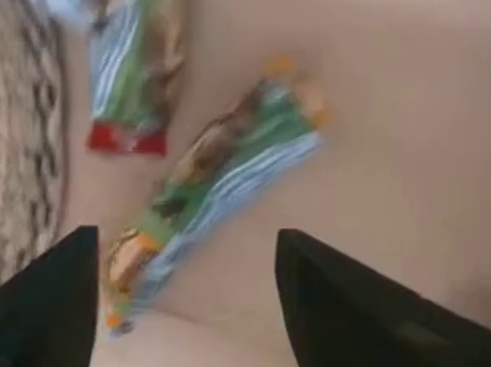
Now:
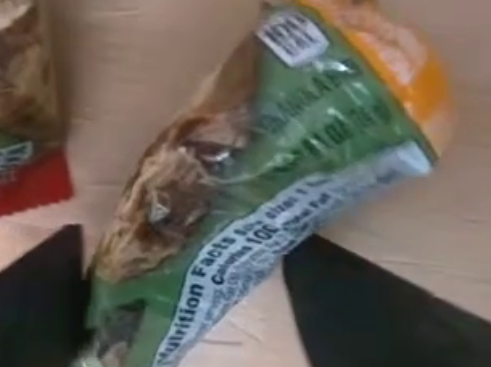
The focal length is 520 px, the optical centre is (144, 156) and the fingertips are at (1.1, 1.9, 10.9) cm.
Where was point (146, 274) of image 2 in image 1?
[192, 185]
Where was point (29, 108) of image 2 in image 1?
[161, 102]
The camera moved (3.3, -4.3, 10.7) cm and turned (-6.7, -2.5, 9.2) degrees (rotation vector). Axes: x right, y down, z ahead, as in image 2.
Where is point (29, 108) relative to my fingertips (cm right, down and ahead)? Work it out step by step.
In image 1: (161, 102)
Lens distortion: small
Without the rotation = (161, 102) rotated by (6.7, 2.5, -9.2) degrees = (170, 36)
Shift in x = 170 − 29 = 141 px
Pixels from centre = 170 − 144 = 26 px
Depth = (focal length × move right − pixels from centre × move ahead) ÷ shift = (520 × 3.3 − 26 × 10.7) ÷ 141 = (1716 − 278.2) ÷ 141 = 1437.8 ÷ 141 = 10.2 cm
Right of the camera = (x − centre x) × depth ÷ focal length = (29 − 144) × 10.2 ÷ 520 = -2.3 cm
Down from the camera = (y − centre y) × depth ÷ focal length = (108 − 156) × 10.2 ÷ 520 = -0.9 cm
Offset = (right, down, depth) − fingertips = (-2.3, -0.9, 10.2) − (1.1, 1.9, 10.9) = (-3.4, -2.8, -0.7) cm
If I closed now, would that point be between the fingertips? no
